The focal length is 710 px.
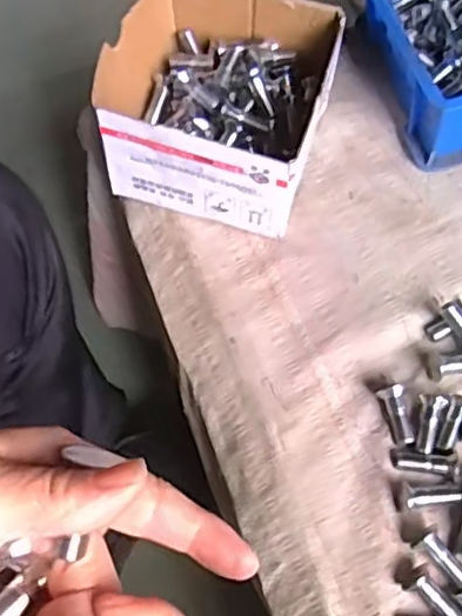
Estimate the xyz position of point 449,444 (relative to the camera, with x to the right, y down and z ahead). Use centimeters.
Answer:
(13.1, 8.2, 41.7)

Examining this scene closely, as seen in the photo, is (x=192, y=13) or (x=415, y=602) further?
(x=192, y=13)

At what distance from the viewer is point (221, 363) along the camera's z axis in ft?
1.498

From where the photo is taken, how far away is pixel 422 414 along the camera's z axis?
42.6cm

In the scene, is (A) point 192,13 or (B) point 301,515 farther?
(A) point 192,13

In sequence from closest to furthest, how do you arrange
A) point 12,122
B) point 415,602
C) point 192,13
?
point 415,602
point 192,13
point 12,122

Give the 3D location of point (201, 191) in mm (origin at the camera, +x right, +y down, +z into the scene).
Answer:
(-18, -77, 477)

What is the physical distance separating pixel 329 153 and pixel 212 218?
113 millimetres

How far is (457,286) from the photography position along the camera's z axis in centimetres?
48.0

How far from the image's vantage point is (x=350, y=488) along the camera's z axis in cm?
41.3

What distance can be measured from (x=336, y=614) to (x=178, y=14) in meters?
0.421

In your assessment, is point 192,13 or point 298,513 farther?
point 192,13

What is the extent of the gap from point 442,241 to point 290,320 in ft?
0.412

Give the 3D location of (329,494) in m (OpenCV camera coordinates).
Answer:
(0.058, 0.108, 0.410)

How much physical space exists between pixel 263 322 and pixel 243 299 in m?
0.022

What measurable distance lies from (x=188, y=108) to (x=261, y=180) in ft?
0.347

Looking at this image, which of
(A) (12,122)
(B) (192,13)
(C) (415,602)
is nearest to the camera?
(C) (415,602)

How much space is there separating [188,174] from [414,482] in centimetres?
23.9

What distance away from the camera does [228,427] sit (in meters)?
0.441

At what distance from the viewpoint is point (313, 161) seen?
1.761 feet

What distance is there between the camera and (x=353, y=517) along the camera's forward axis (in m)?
0.405

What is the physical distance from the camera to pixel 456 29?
523mm

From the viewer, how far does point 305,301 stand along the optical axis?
47.5 cm
